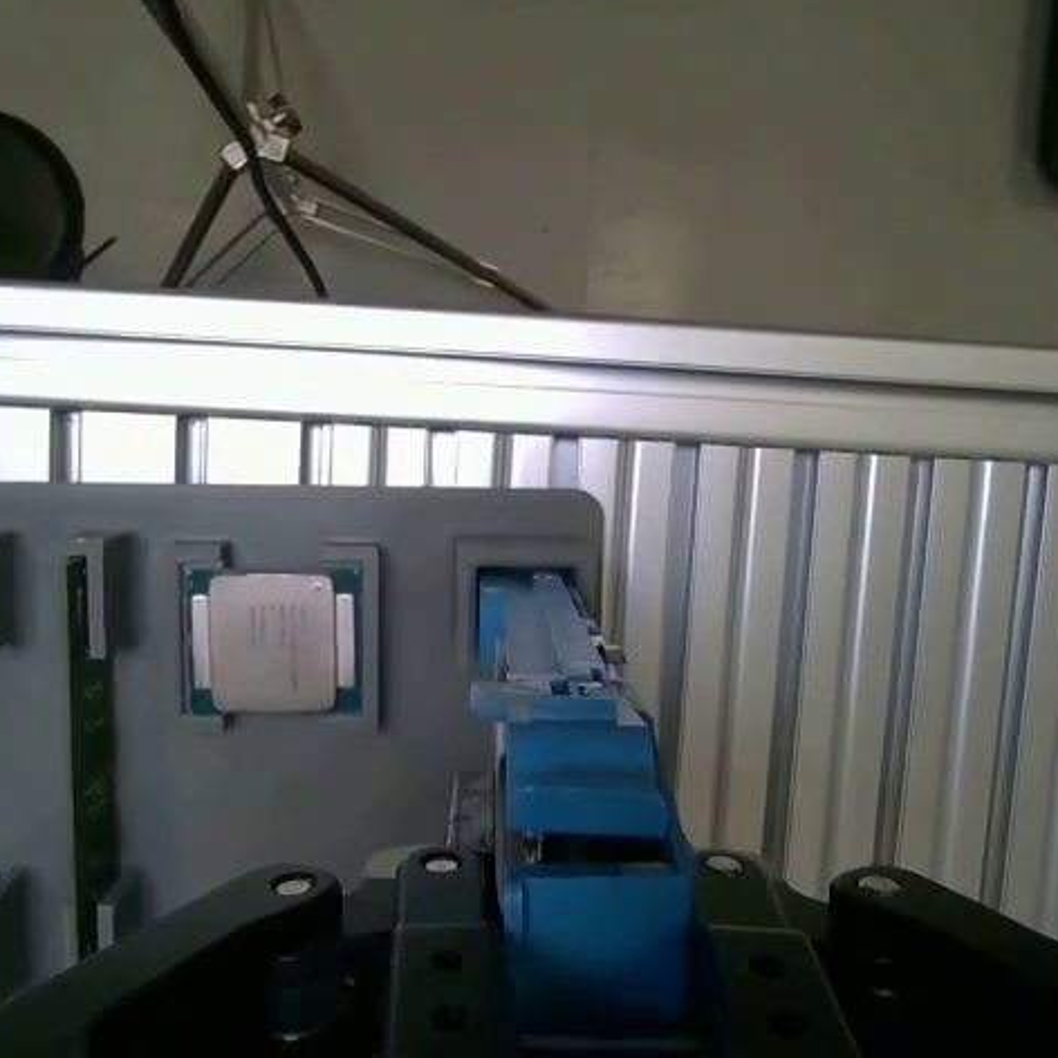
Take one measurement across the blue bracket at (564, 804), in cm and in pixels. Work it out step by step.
Real size ≈ 2.2 cm
Endpoints: (498, 814), (664, 790)
Apparent size = √((664 - 498)² + (814 - 790)²) = 168 px
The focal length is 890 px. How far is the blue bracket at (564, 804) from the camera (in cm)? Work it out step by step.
Distance = focal length · real size / apparent size = 890 · 2.2 / 168 = 11.7 cm
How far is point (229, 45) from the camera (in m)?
1.057
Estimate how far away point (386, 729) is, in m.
0.284
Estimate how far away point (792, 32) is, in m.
1.110
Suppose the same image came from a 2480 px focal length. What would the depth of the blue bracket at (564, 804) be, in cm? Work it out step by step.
Distance = focal length · real size / apparent size = 2480 · 2.2 / 168 = 32.5 cm
